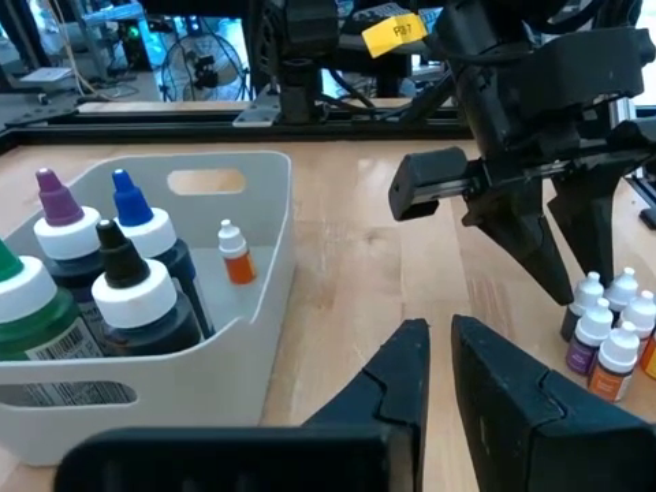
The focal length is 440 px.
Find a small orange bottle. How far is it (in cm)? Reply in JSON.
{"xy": [231, 239], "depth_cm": 30.1}
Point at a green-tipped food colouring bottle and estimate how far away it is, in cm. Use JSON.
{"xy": [30, 328], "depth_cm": 17.9}
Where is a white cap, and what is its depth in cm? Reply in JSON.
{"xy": [137, 305], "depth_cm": 16.9}
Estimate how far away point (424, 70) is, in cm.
76.3
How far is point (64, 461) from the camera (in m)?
0.036
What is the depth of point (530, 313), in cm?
29.4
